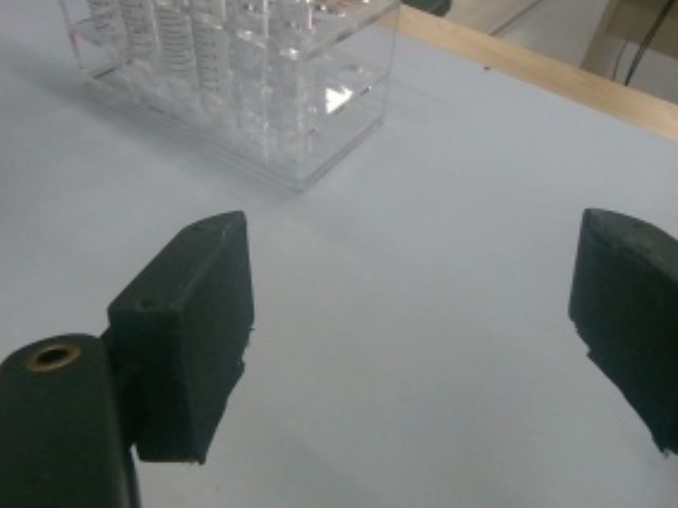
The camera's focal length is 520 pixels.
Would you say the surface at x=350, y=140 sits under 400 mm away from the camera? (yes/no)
Yes
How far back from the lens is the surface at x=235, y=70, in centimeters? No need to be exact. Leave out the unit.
24
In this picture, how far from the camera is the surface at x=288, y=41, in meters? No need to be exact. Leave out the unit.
0.22
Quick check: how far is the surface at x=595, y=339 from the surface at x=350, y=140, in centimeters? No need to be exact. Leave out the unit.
20
